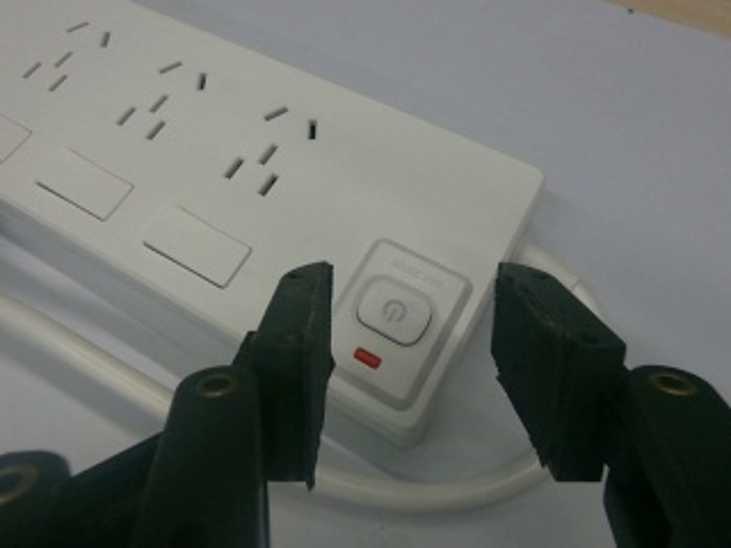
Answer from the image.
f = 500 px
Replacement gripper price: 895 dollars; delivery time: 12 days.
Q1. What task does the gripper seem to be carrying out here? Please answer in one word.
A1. Pressing

Q2. Estimate how far the spot at pixel x=581, y=37 lies from the rounded square power button at x=400, y=309 in the physical scene. No need to be exact. Reply in plain English.
A2. Roughly 6 inches.

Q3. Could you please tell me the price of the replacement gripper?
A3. 895 dollars

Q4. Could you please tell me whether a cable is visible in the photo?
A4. Yes, a pale cable is visible in the photo.

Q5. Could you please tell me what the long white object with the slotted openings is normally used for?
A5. It is normally used to supply electricity to several plugged-in devices.

